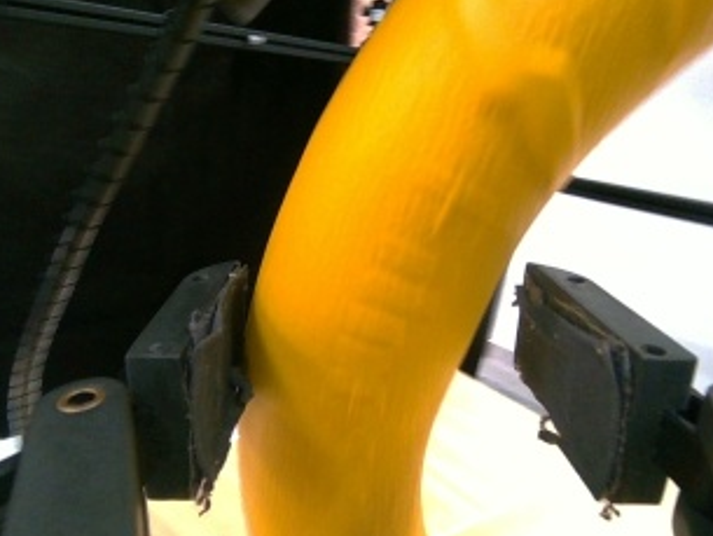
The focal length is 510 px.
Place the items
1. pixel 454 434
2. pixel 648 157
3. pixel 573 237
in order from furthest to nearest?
1. pixel 573 237
2. pixel 648 157
3. pixel 454 434

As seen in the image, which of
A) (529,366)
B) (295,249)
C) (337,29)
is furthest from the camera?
(337,29)

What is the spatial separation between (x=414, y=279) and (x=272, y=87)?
1186mm

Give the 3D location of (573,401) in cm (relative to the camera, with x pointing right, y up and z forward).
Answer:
(3.7, -2.2, 8.7)

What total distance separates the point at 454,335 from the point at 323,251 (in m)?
0.024

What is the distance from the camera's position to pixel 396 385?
0.080 metres

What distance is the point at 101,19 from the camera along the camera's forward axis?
2.645 feet

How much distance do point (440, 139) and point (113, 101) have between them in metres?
1.059

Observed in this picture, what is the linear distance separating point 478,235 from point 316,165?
27 mm

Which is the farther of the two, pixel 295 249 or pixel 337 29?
pixel 337 29

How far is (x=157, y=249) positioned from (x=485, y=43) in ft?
3.773

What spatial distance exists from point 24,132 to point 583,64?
1.057 metres

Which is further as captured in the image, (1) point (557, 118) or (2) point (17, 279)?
(2) point (17, 279)

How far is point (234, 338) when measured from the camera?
9.1 centimetres

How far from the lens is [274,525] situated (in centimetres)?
8.9

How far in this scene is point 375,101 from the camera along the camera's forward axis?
0.243 feet

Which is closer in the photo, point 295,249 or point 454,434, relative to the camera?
point 295,249

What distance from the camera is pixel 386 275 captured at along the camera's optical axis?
7.5 cm

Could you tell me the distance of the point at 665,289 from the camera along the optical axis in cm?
147.8

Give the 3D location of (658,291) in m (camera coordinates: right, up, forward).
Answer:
(0.870, -0.068, 1.491)

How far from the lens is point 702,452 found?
0.222ft

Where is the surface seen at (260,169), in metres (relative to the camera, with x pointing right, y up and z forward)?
(-0.234, 0.239, 1.232)

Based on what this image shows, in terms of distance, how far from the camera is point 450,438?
1.654 feet
